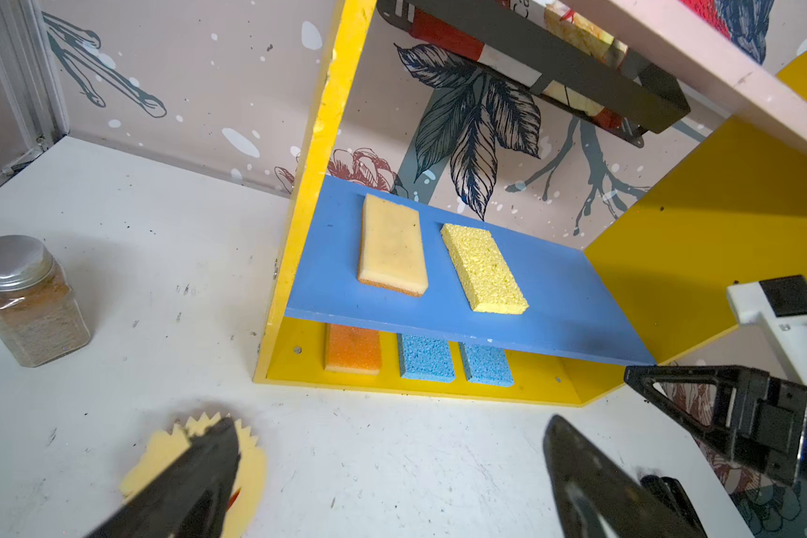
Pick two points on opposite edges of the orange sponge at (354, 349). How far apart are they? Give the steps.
Actual size ≈ 6.9 cm
Edges: (325, 347), (380, 351)
Size in pixels = sqrt((380 - 325)^2 + (351 - 347)^2) = 55 px
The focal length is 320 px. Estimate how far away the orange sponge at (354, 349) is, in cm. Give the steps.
Depth = focal length * actual size / size in pixels = 320 * 6.9 / 55 = 40.1 cm
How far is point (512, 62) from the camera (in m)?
0.35
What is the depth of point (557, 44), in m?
0.33
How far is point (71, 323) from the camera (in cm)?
28.8
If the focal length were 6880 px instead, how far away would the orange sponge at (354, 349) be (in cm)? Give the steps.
Depth = focal length * actual size / size in pixels = 6880 * 6.9 / 55 = 863.1 cm
